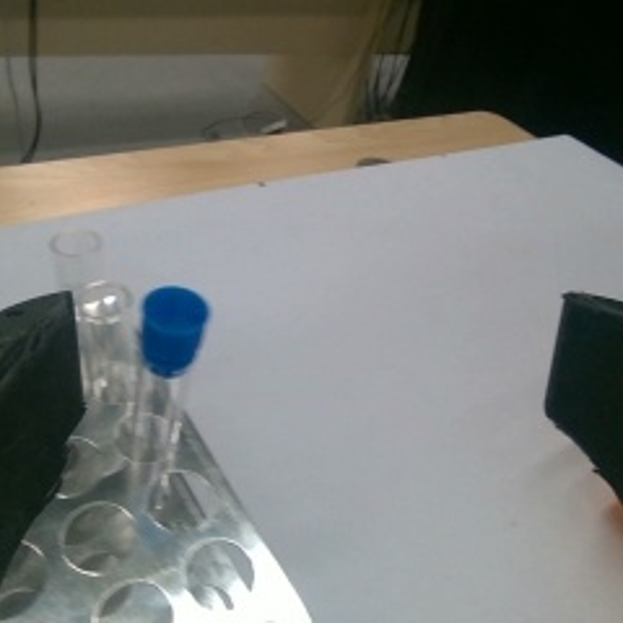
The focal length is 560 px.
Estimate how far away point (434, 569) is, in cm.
23.1
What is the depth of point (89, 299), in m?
0.179
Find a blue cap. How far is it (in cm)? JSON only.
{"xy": [175, 307], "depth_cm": 13.5}
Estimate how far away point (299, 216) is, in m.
0.407
